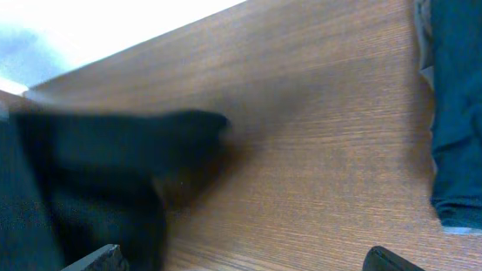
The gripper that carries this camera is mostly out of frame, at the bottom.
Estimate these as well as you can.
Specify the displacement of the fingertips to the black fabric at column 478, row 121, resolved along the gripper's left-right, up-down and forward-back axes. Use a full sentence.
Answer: Along the gripper's own axes, the black fabric at column 478, row 121 is offset from the fingertips by 0.174 m right, 0.008 m up and 0.129 m forward.
